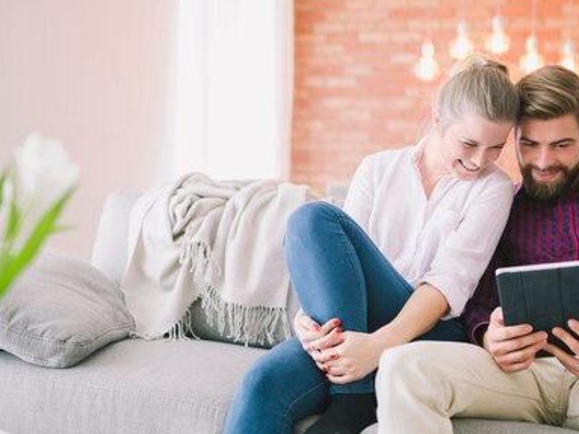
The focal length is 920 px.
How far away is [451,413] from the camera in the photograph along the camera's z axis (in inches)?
67.2

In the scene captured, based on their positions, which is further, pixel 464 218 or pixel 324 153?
pixel 324 153

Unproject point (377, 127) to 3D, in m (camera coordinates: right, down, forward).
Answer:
(0.63, -0.64, 6.54)

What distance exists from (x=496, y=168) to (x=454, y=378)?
64 centimetres

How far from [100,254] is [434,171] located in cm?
103

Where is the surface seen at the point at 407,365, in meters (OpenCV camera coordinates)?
(0.21, 0.27, 1.67)

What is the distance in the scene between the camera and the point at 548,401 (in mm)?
1841

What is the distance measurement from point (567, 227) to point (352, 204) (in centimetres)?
52

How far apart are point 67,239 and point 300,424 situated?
9.10 feet

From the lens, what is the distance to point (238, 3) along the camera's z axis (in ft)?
18.8

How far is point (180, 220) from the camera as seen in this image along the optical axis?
8.13 ft

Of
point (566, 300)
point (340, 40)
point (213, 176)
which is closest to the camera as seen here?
point (566, 300)

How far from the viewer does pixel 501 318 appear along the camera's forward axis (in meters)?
1.77

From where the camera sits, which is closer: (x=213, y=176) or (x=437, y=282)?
(x=437, y=282)

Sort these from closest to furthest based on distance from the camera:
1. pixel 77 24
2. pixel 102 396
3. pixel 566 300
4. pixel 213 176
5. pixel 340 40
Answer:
1. pixel 566 300
2. pixel 102 396
3. pixel 77 24
4. pixel 213 176
5. pixel 340 40

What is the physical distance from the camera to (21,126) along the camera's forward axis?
3963 millimetres

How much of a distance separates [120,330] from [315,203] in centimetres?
72

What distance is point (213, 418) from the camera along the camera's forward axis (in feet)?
6.24

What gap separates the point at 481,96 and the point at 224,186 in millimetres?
887

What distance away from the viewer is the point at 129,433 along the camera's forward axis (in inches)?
77.9

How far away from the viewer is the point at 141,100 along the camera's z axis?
487 cm

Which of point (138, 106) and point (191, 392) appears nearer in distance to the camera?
point (191, 392)

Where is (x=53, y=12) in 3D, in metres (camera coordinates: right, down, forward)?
(-1.06, -0.92, 4.13)
